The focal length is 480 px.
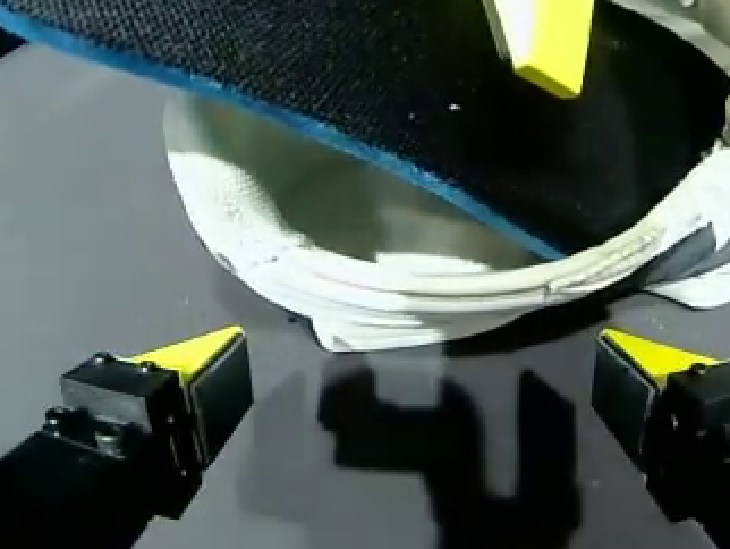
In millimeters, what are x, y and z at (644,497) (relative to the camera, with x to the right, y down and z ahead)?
(105, 98, 157)

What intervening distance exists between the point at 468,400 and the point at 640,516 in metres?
0.089

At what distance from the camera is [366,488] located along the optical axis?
18.3cm

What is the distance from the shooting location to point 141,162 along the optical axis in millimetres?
240

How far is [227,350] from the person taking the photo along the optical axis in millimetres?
107

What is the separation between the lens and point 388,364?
191 millimetres

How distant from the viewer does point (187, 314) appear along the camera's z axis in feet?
0.706

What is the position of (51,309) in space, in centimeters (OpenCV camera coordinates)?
(-18.2, 3.1, 23.6)

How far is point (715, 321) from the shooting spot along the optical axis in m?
0.161

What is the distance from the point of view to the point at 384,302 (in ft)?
0.358

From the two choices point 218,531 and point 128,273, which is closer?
point 218,531

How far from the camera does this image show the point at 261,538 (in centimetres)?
18.8

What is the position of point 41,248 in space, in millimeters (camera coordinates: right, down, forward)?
(-199, -3, 247)

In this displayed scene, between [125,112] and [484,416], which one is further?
[125,112]

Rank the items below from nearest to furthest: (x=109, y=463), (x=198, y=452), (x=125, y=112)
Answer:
(x=109, y=463) < (x=198, y=452) < (x=125, y=112)

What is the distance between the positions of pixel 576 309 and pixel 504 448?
0.062 meters

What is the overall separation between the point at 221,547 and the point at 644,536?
0.180 metres

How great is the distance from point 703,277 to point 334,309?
13.3 centimetres

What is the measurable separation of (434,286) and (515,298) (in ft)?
0.060

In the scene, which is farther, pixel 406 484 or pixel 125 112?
pixel 125 112

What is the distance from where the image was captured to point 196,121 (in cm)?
9.5

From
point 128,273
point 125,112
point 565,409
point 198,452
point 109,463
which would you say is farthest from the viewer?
point 125,112

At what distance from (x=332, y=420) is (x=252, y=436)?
37 millimetres
